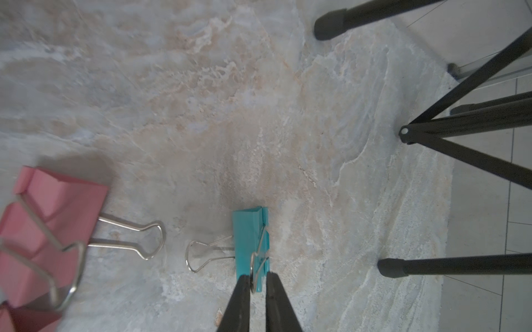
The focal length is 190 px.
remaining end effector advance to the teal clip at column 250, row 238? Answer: Estimated 35 mm.
